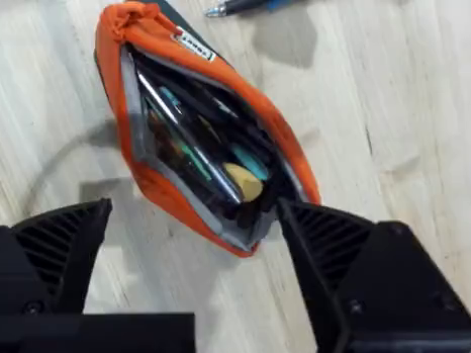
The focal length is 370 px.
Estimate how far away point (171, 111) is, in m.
0.300
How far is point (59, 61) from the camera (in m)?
0.319
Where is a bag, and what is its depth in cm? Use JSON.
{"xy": [139, 35], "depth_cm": 24.4}
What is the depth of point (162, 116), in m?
0.302
